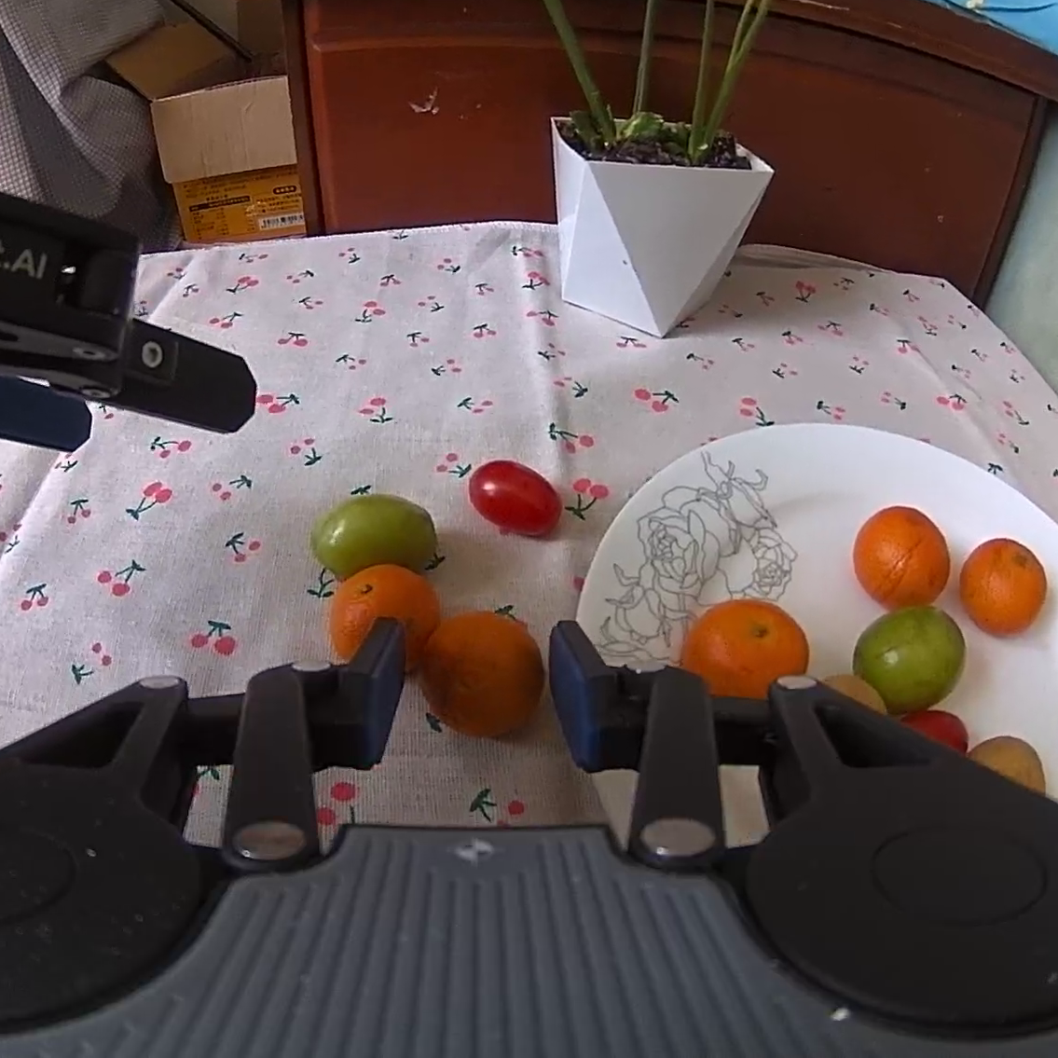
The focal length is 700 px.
The red tomato at x=510, y=496, length end to end (cm)? Use a full sentence.
The maximum extent of the red tomato at x=510, y=496 is roughly 3.1 centimetres.
The red tomato at x=510, y=496: how wide (cm)? Use a full sentence.
In reality, the red tomato at x=510, y=496 is 2.1 centimetres wide.
What's the range from the camera to the white plate at x=763, y=513 (cm)? Use a full sentence.
The depth of the white plate at x=763, y=513 is 21.4 centimetres.
